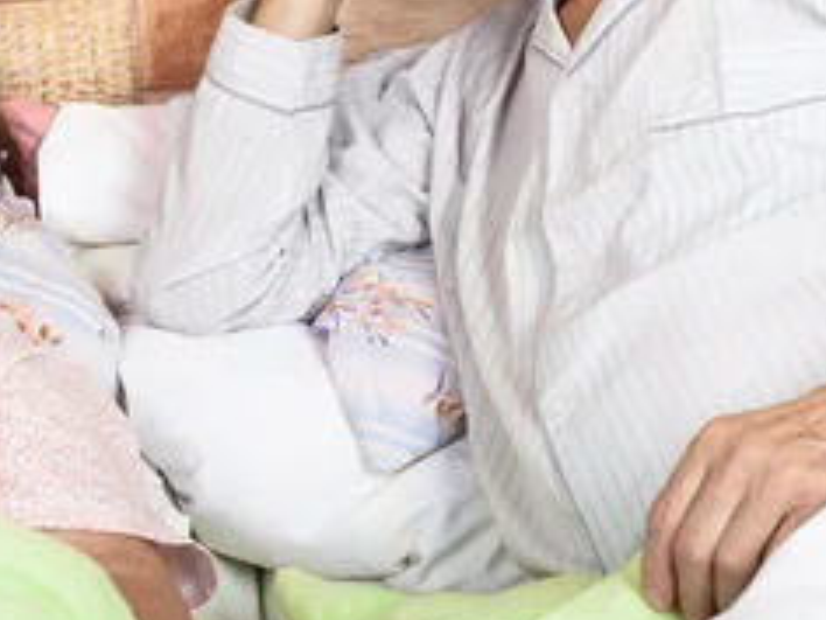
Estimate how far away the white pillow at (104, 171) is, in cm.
186.5
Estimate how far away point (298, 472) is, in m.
1.66
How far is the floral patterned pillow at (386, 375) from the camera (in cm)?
170.1
